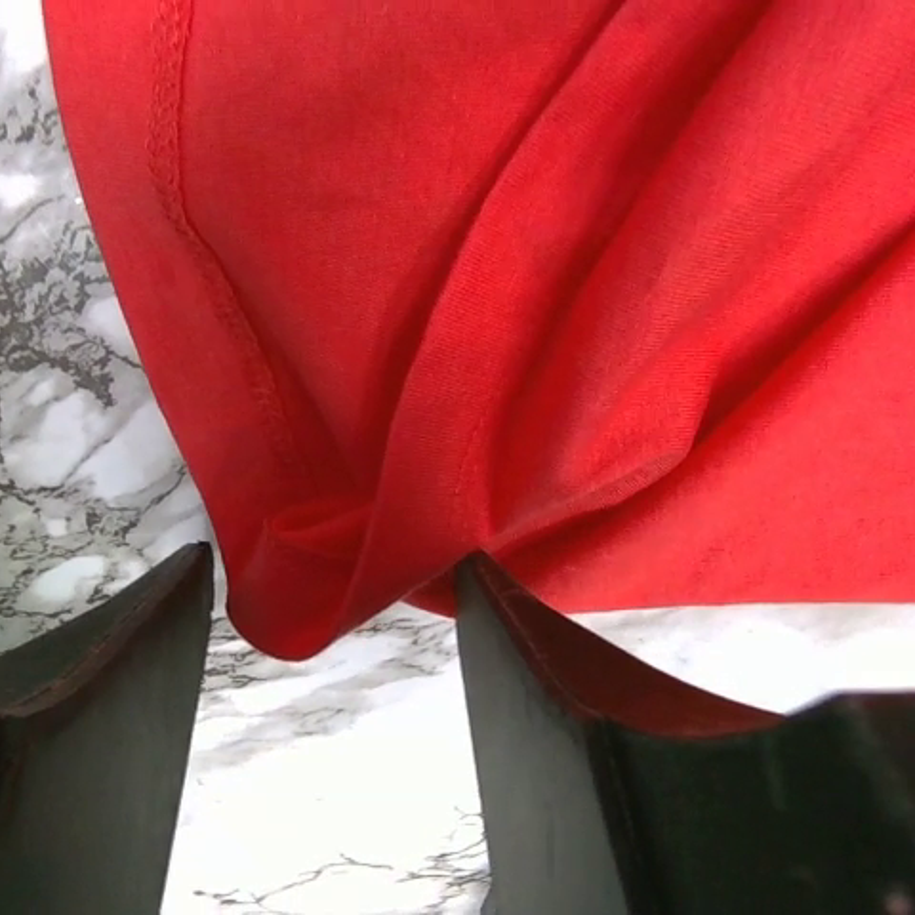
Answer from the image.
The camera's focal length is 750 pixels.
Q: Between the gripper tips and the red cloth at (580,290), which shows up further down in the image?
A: the gripper tips
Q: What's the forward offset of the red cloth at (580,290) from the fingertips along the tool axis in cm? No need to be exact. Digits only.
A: 2
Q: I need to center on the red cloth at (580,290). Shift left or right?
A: right
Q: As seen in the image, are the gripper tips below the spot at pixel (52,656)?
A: no
